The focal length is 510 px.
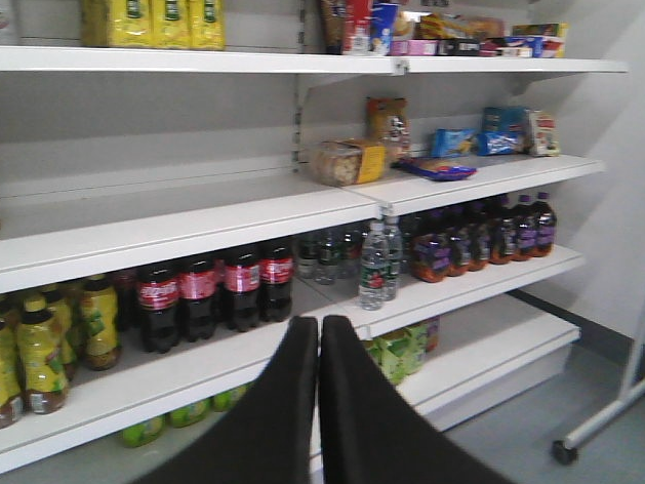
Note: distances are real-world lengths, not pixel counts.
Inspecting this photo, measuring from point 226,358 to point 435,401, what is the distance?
618mm

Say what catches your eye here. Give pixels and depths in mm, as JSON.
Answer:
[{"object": "dark cola bottles", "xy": [214, 293], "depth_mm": 1094}]

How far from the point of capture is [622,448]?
4.773 ft

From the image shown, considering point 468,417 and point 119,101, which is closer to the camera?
point 119,101

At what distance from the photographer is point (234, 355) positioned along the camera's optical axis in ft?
3.459

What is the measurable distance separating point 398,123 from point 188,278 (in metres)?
0.734

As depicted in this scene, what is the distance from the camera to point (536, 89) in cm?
185.0

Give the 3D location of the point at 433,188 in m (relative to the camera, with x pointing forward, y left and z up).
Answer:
(1.223, -0.266, 0.130)

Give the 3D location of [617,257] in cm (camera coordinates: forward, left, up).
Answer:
(178.7, -102.4, -5.5)

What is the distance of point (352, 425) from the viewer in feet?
0.244

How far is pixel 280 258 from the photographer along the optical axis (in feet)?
3.712

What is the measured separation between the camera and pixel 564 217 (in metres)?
1.908

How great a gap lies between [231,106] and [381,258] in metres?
0.507

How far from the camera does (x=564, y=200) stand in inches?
74.47

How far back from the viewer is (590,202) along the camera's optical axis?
5.962ft

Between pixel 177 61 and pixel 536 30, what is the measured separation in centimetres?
113.5

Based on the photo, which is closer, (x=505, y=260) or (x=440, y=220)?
(x=440, y=220)

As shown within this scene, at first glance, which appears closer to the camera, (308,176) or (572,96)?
(308,176)
